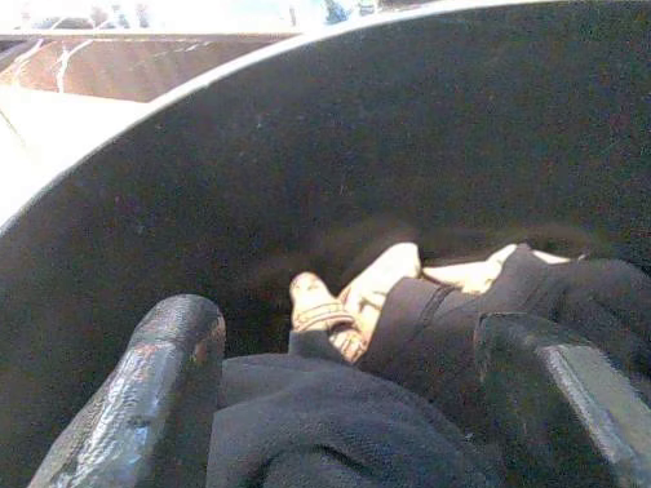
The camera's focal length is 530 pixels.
camera depth of point (212, 332) (centimeters) = 9
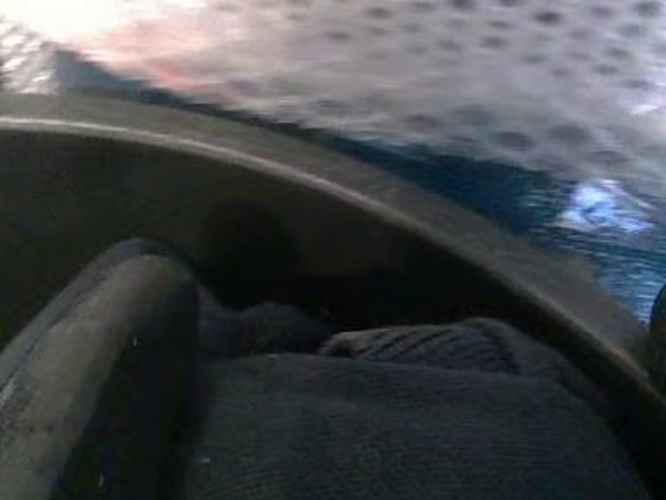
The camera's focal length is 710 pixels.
camera depth of point (243, 442) (centimeters) = 9
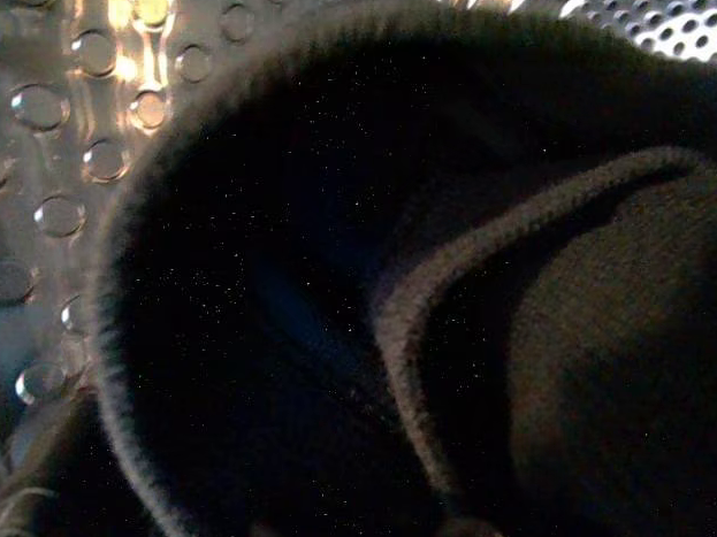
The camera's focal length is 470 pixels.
camera depth of point (61, 475) (centimeters) = 6
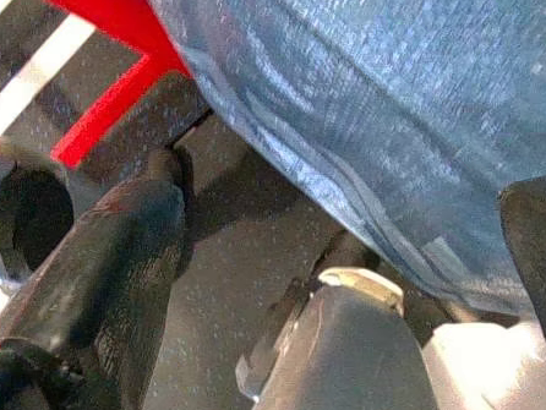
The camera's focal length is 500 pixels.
camera depth of point (284, 31) (centimeters) = 20
